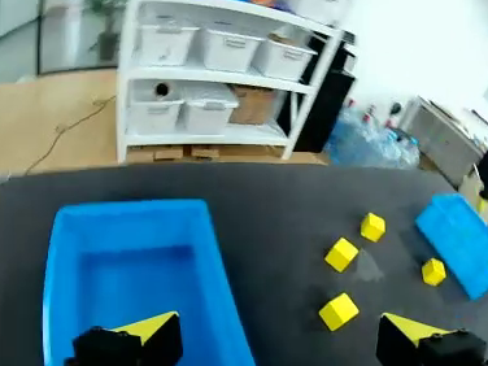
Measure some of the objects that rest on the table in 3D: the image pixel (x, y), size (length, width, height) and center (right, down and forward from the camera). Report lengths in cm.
yellow cube: [340, 309], [3.2, 3.0, 2.9], [11.0, 15.6, 28.7] cm
yellow cube: [340, 256], [3.3, 3.0, 2.9], [13.5, 10.4, 36.0] cm

